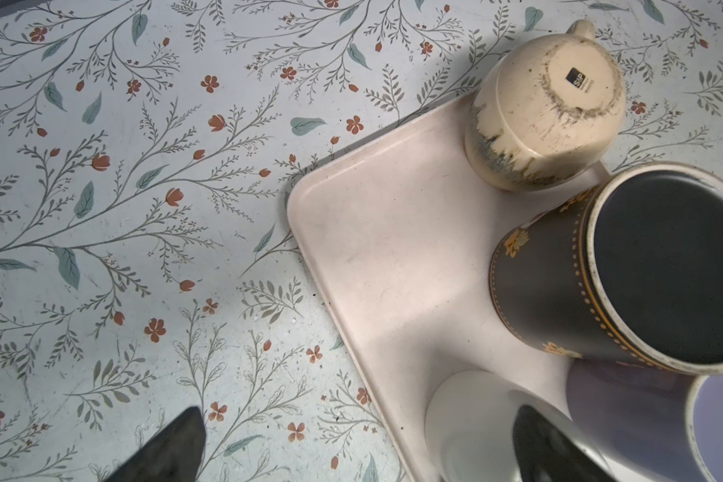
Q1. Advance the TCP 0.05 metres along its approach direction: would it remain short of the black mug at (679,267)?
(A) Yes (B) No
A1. (A) Yes

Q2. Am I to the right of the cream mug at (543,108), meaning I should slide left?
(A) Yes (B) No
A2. (B) No

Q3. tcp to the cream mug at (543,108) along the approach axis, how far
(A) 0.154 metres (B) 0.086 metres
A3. (A) 0.154 metres

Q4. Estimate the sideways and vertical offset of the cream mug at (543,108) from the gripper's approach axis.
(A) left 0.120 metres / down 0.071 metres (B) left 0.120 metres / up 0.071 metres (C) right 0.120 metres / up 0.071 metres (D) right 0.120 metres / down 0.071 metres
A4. (C) right 0.120 metres / up 0.071 metres

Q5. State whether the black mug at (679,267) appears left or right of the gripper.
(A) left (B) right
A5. (B) right

